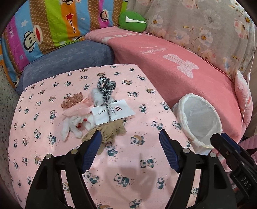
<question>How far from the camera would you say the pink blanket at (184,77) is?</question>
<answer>approximately 41.2cm</answer>
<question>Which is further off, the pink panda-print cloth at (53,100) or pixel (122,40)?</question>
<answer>pixel (122,40)</answer>
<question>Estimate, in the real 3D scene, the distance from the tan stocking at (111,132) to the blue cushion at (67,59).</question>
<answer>approximately 56.6cm</answer>
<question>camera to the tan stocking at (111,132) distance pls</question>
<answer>approximately 20.3cm</answer>
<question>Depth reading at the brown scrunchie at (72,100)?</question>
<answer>approximately 24.9cm</answer>
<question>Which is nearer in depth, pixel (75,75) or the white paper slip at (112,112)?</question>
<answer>the white paper slip at (112,112)</answer>
